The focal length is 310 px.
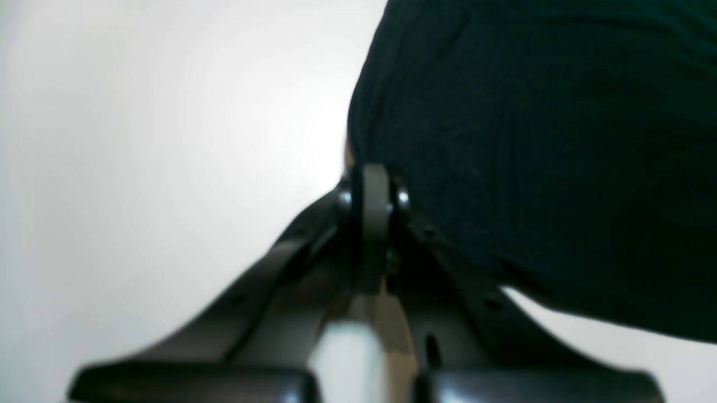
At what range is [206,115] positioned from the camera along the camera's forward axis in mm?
149

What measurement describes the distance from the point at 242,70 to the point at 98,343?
138 millimetres

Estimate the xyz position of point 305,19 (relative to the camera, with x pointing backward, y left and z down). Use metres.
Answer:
(-0.166, 0.032, -0.101)

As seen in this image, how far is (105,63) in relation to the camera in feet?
0.493

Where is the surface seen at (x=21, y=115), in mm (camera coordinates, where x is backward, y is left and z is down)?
(-142, 165, -43)

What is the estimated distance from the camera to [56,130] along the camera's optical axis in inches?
5.60

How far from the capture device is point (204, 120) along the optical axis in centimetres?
14.9

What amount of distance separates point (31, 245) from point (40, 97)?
0.073 meters

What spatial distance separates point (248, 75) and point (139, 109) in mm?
54

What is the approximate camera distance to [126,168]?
0.461 ft

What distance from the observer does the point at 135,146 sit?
143mm

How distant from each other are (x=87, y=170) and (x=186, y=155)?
0.146 feet

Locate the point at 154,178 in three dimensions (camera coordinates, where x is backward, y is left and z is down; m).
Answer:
(-0.141, 0.097, -0.012)

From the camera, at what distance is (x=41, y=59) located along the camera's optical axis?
5.87 inches

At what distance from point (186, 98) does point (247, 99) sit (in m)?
0.029

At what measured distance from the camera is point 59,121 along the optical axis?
5.63 inches

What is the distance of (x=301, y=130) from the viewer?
0.496ft
